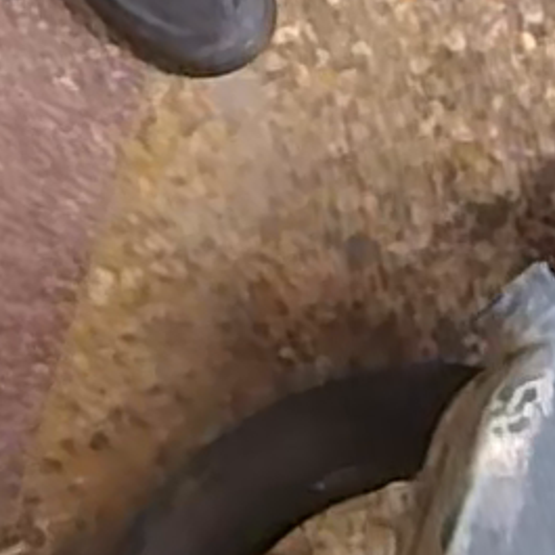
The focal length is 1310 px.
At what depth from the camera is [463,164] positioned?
761 mm

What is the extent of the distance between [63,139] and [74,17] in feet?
0.24

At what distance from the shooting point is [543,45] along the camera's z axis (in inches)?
30.11

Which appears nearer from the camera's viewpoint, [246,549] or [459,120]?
[246,549]

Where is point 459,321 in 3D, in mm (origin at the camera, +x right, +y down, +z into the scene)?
(105, 26, 753)

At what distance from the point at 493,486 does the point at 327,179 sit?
313mm

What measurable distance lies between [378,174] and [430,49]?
83 millimetres

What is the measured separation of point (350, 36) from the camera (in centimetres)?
77.8

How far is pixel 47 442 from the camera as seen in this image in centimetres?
76.2

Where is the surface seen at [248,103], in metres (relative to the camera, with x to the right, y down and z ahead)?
(-0.017, -0.103, 0.779)

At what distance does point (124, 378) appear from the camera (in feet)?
2.51

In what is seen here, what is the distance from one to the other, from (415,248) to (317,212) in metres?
0.06

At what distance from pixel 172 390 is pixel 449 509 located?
0.30 metres

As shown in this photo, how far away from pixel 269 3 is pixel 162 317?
19.3 cm

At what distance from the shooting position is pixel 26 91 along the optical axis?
0.79 metres

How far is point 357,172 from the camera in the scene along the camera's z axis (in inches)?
30.20

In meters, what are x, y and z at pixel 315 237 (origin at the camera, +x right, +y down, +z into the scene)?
(0.022, -0.023, 0.765)

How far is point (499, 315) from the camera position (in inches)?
21.21

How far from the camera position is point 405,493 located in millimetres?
517

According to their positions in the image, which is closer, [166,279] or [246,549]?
[246,549]
